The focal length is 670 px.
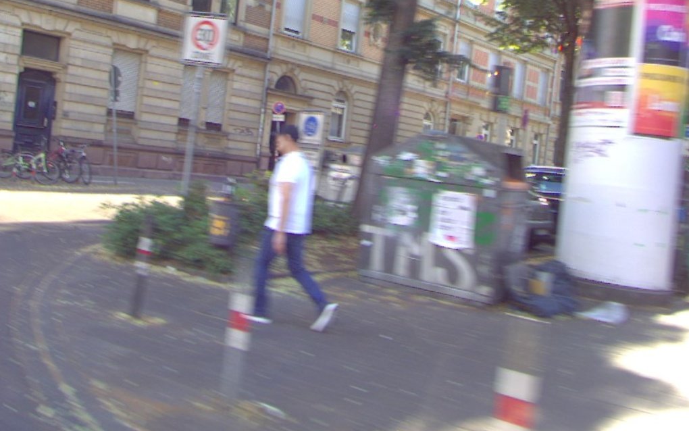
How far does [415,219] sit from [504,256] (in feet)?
3.39

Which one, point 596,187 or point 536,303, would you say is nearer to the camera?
point 536,303

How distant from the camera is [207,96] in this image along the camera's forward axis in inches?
896

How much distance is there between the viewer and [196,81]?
2261cm

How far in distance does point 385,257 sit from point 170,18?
16.0 metres

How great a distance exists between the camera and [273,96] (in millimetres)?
24875

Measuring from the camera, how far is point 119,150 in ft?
66.9

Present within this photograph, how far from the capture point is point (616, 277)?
8782 millimetres

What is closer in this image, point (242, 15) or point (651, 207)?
point (651, 207)

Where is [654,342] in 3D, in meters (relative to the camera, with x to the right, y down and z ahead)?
(2.96, 1.16, 6.85)

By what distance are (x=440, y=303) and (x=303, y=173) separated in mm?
2696

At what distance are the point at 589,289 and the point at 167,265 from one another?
208 inches

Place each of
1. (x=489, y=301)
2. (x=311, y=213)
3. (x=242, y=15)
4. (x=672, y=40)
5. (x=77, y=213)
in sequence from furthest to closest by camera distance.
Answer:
(x=242, y=15)
(x=77, y=213)
(x=672, y=40)
(x=489, y=301)
(x=311, y=213)

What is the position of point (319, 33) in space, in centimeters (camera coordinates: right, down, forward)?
(-101, -704, 2632)

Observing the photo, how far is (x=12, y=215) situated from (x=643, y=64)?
9.39 m

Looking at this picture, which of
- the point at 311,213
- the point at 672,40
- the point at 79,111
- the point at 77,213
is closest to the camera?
the point at 311,213

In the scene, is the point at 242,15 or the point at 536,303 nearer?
the point at 536,303

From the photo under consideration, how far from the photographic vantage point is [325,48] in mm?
26631

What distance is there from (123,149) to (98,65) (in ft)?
8.59

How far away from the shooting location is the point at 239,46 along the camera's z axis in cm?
2324

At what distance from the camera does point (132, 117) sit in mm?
20980

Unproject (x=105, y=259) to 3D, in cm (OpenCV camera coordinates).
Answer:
(-287, 51, 780)

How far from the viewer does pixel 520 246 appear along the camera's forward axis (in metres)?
8.02
